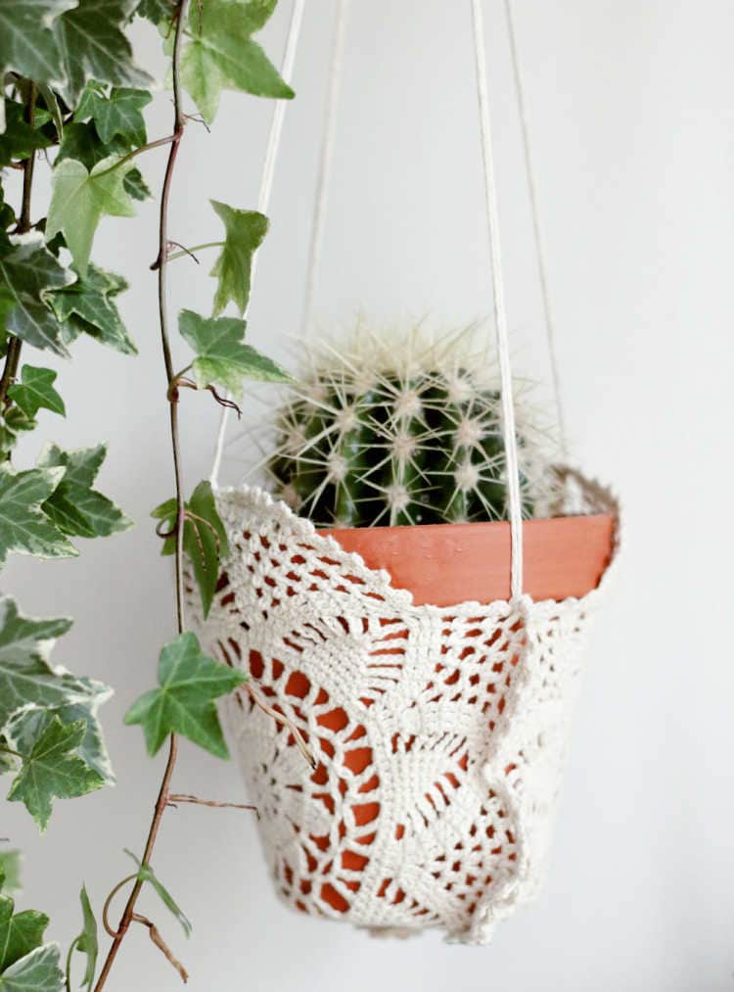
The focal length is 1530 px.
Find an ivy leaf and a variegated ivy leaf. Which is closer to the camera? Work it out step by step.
Ivy leaf: pixel (199, 539), depth ~ 46.4 cm
Variegated ivy leaf: pixel (86, 204), depth ~ 41.5 cm
Compare the depths: 41.5 < 46.4
Answer: variegated ivy leaf
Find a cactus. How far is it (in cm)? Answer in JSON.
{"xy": [402, 439], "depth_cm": 50.8}
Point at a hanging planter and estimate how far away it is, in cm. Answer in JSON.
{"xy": [408, 650], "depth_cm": 48.0}
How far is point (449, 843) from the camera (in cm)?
50.2
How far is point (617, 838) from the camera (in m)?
0.69
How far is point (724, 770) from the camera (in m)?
0.68
